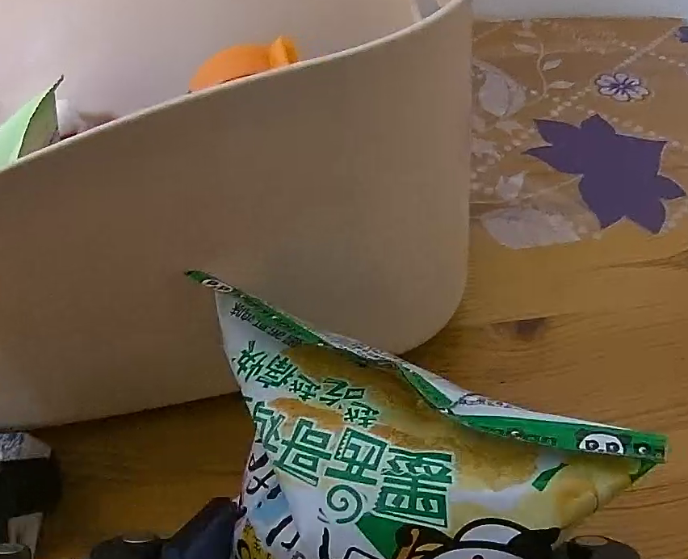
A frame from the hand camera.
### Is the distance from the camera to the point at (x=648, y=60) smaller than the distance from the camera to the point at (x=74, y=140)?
No

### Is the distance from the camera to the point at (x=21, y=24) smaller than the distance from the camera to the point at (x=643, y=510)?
No

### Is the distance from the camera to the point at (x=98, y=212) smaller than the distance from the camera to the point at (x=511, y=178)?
Yes

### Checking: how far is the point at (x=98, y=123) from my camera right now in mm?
It's about 318mm away.

